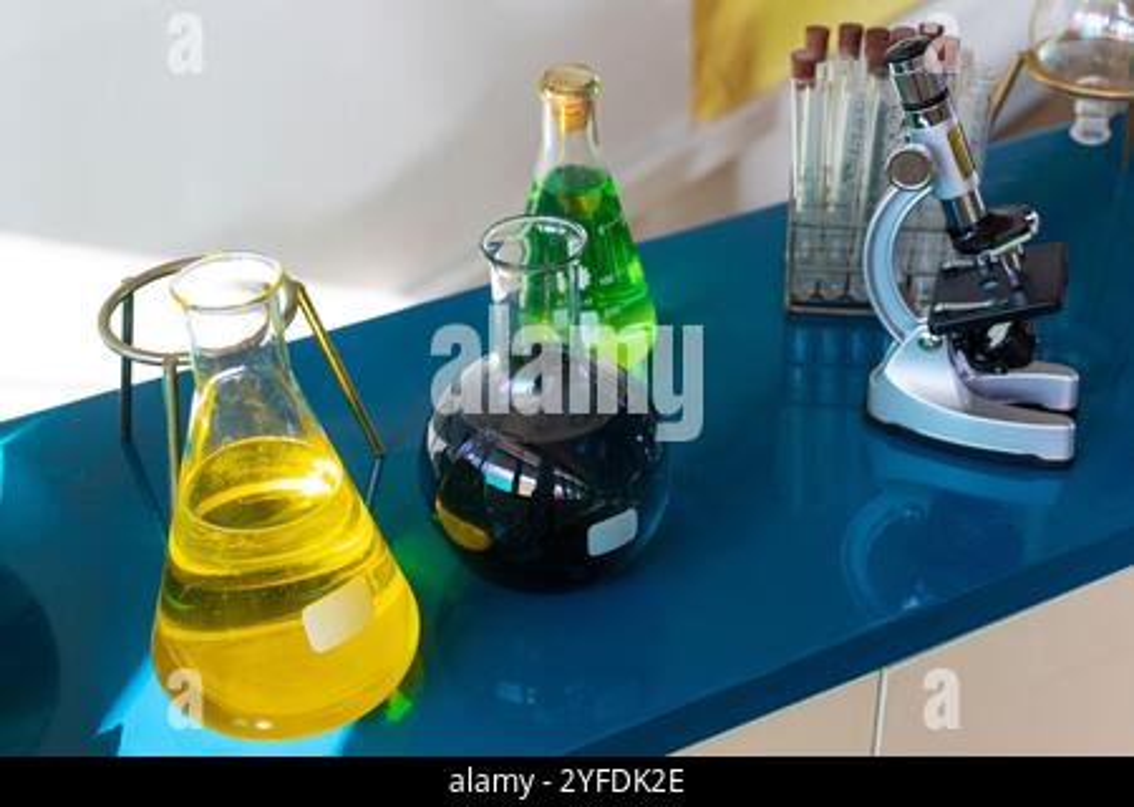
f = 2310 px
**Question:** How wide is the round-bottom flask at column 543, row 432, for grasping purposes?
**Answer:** Just about 10.3 centimeters.

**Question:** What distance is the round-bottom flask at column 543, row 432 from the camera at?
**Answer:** Estimated at 101.8 centimeters.

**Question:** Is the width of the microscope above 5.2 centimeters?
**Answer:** yes

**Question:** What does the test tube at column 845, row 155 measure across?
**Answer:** It measures about 1.7 centimeters.

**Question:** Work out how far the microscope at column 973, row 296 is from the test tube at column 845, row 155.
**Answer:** Around 13.1 centimeters.

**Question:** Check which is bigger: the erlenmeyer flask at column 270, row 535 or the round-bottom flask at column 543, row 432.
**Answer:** The erlenmeyer flask wins.

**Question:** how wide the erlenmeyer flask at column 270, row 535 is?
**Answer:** Approximately 8.6 centimeters.

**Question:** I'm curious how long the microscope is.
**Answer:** About 20.8 centimeters.

